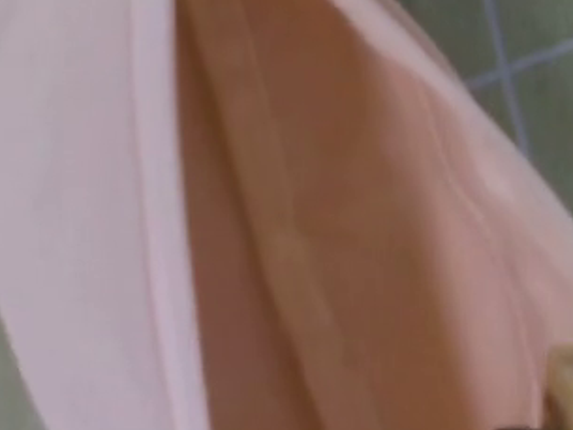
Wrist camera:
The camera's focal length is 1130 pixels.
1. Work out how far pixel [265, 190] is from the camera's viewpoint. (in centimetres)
24.2cm
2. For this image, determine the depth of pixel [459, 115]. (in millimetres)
186mm
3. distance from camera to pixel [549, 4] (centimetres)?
28.7cm
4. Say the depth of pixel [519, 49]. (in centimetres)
28.5cm
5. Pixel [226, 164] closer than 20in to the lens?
Yes
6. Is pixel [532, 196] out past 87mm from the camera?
Yes
